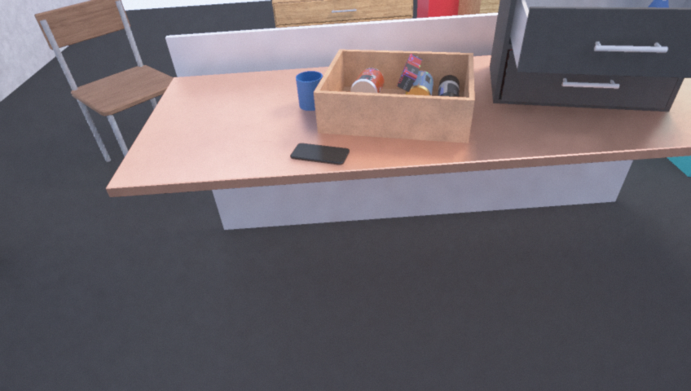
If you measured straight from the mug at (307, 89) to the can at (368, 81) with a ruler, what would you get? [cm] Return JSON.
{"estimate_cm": 20.1}
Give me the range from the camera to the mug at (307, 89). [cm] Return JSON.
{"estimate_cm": 126.3}
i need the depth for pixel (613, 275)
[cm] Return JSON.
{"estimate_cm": 177.0}
